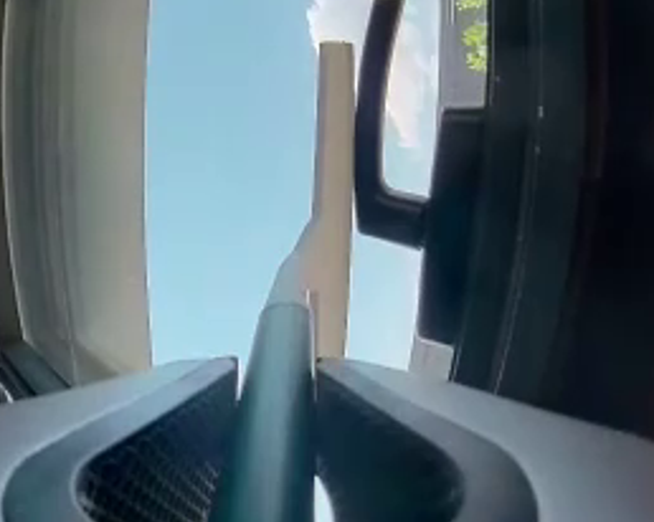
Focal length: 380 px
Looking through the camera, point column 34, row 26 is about 48.4 cm away.
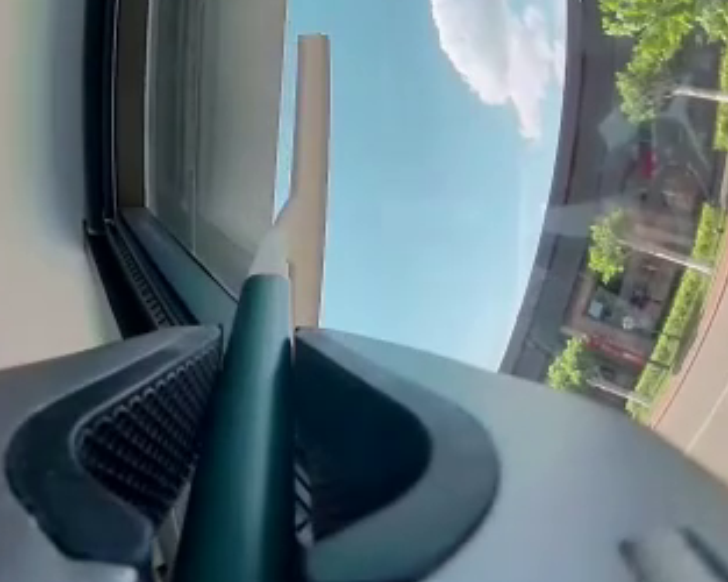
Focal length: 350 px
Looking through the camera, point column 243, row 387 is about 10.0 cm away.
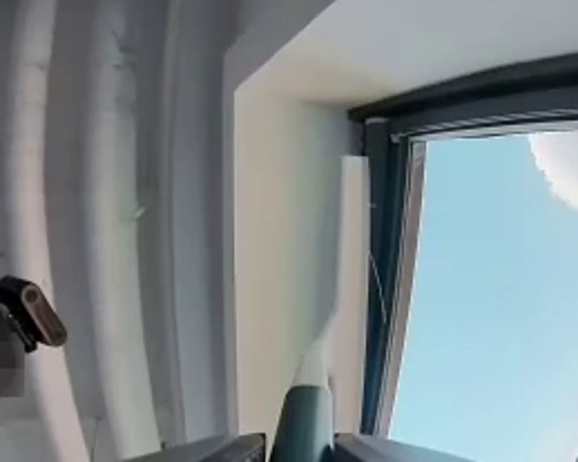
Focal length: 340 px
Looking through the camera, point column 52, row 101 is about 66.0 cm away.
